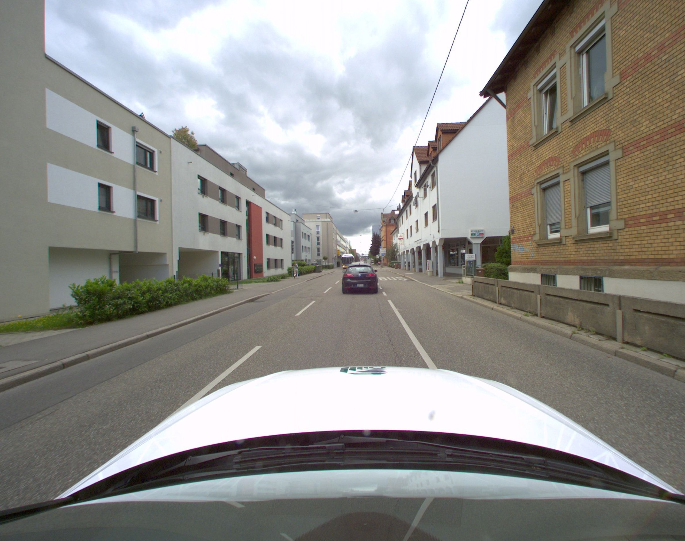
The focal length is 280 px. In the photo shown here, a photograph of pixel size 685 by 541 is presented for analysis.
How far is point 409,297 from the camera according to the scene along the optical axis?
1147 centimetres

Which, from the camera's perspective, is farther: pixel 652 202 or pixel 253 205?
pixel 253 205

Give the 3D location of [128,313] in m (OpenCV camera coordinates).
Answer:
(-6.61, 1.31, 9.15)

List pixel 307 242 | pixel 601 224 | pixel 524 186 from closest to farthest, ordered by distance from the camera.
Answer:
1. pixel 601 224
2. pixel 524 186
3. pixel 307 242

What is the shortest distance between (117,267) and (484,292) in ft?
59.7

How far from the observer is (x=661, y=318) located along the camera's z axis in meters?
3.80

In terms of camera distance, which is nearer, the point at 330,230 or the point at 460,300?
the point at 460,300

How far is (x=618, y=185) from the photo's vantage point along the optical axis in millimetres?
6077

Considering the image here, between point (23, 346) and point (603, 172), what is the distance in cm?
1348

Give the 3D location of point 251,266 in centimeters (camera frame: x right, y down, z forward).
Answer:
(-974, -45, 3084)

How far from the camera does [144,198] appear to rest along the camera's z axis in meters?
16.3

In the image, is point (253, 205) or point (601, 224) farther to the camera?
point (253, 205)

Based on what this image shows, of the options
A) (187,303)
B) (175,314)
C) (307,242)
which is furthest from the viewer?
(307,242)

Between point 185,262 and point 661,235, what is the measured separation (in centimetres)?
2707

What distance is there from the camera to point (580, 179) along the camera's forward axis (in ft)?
23.9

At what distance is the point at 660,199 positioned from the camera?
519 centimetres

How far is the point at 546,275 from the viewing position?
29.2 ft

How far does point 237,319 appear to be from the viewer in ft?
27.6

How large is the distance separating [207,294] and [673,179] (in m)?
15.6

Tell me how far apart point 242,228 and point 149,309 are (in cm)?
1950

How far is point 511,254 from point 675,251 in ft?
19.2

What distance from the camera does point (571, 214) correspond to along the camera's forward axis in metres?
7.58

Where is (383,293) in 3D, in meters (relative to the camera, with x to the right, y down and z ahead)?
(1.91, 1.06, 12.80)
